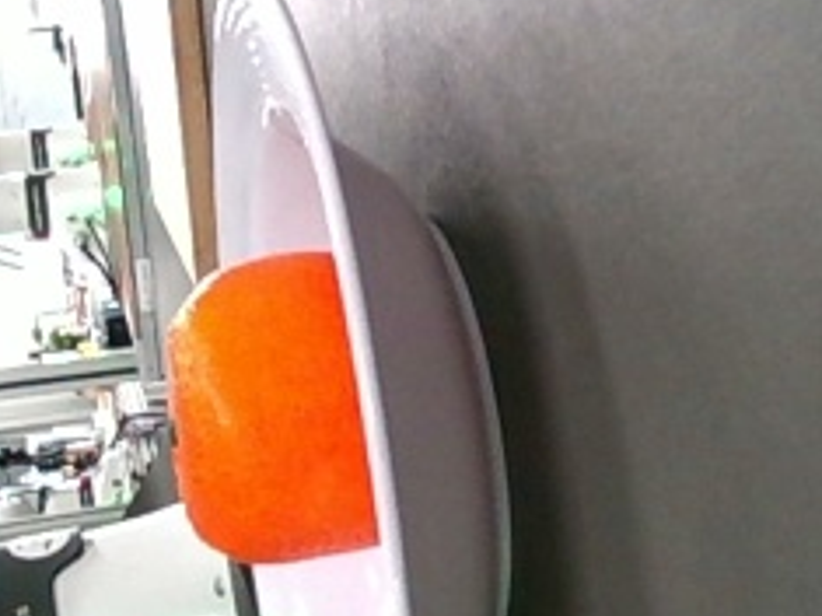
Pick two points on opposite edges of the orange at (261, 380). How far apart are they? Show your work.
Actual size ≈ 6.1 cm
Opposite edges: (244, 262), (287, 560)
Size in pixels = √((287 - 244)² + (560 - 262)²) = 301 px
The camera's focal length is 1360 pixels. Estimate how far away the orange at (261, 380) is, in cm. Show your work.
Depth = focal length × actual size / size in pixels = 1360 × 6.1 / 301 = 27.6 cm
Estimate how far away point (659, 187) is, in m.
0.181
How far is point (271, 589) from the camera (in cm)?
38.4
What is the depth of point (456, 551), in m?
0.235
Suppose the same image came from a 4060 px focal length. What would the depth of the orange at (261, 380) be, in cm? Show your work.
Depth = focal length × actual size / size in pixels = 4060 × 6.1 / 301 = 82.3 cm
